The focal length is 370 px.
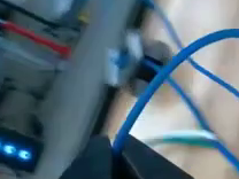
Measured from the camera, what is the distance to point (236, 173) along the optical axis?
0.883ft

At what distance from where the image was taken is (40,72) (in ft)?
11.025

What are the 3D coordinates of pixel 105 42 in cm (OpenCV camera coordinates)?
(-10.8, -32.1, 257.9)

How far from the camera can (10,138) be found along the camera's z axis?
2559 millimetres

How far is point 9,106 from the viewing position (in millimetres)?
3419

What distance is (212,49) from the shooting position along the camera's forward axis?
0.345 metres

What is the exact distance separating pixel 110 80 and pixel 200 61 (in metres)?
0.101

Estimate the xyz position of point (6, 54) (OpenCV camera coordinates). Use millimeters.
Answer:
(-1023, -315, 3251)

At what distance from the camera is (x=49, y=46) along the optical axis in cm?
318.7

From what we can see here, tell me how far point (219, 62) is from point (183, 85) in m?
0.043

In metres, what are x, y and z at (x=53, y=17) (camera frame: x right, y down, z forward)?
(-0.628, -0.673, 3.442)

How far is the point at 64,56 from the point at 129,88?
110.36 inches

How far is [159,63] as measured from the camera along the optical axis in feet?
1.270

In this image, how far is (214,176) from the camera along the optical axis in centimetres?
28.4

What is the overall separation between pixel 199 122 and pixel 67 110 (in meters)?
2.352

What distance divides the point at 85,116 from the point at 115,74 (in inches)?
76.81

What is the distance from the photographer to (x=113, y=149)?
9.3 cm
